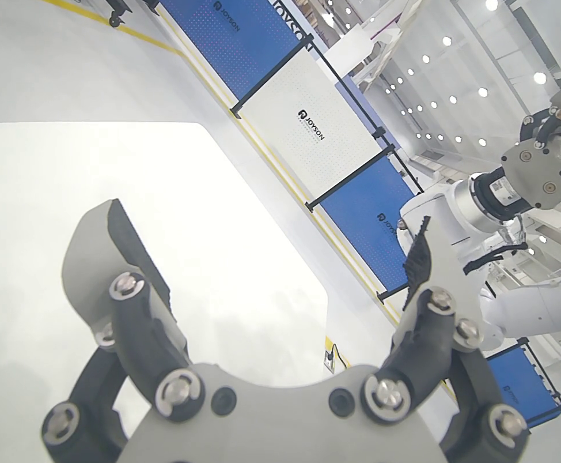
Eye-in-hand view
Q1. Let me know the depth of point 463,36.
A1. Its depth is about 477.7 cm.

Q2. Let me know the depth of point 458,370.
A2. Its depth is about 7.5 cm.

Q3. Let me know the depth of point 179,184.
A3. Its depth is about 50.3 cm.

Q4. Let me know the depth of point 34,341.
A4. Its depth is about 22.4 cm.

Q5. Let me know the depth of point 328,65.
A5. Its depth is about 273.3 cm.

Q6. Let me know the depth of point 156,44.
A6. Its depth is about 244.5 cm.

